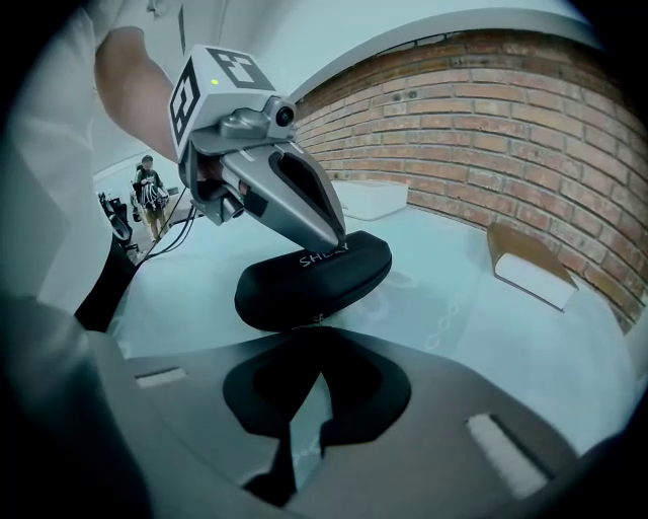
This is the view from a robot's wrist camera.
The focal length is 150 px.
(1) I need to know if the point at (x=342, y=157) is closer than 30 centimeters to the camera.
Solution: Nope
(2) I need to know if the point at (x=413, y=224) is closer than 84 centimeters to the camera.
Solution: Yep
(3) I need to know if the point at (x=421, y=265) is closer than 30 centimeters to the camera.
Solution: Yep
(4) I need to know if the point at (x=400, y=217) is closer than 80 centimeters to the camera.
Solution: Yep
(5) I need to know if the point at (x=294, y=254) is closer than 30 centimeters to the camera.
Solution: Yep
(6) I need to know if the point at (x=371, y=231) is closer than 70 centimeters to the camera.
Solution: Yep
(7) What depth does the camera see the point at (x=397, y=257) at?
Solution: 22.6 centimeters
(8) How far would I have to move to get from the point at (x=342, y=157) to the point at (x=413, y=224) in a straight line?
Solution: 64.7 centimeters
